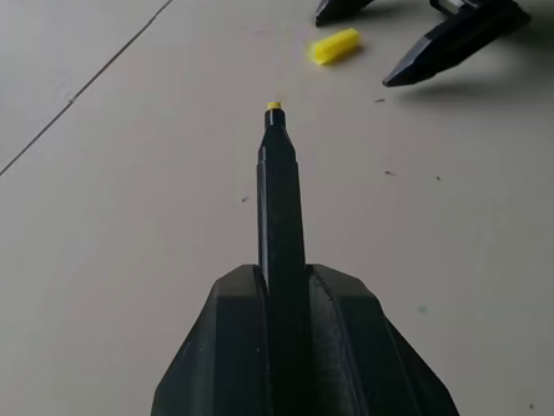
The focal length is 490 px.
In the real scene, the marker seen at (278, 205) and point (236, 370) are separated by 4.3 centimetres, point to point.
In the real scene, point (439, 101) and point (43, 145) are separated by 21.7 centimetres, point to point.
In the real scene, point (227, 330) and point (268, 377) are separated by 0.9 centimetres, point to point.
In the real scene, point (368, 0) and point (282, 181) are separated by 25.7 centimetres, point to point.
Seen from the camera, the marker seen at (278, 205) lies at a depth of 9.9 centimetres.
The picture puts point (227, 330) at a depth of 6.8 centimetres.
